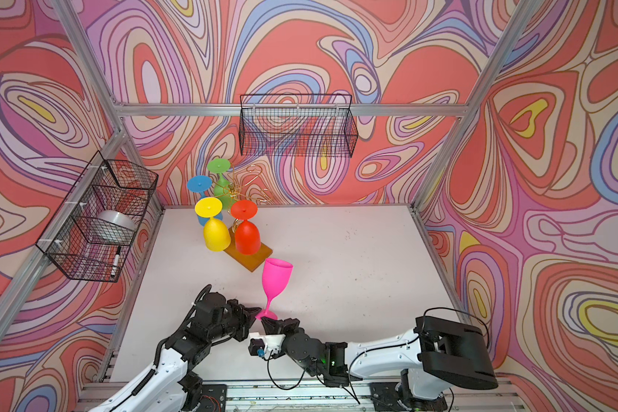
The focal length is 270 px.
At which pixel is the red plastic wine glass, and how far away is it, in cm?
(247, 240), 84.6 cm
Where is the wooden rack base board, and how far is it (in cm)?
(252, 262), 102.7 cm
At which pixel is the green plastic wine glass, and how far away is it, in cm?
(222, 190), 83.8 cm
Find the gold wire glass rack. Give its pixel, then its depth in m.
(233, 192), 0.838 m
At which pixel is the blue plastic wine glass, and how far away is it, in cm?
(200, 184), 82.4 cm
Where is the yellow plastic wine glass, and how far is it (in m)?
(217, 236), 0.828 m
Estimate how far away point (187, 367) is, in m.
0.574
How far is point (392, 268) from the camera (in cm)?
105.1
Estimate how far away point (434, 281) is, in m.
1.006
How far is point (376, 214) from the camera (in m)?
1.243
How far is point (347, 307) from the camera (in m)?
0.928
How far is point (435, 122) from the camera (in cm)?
99.1
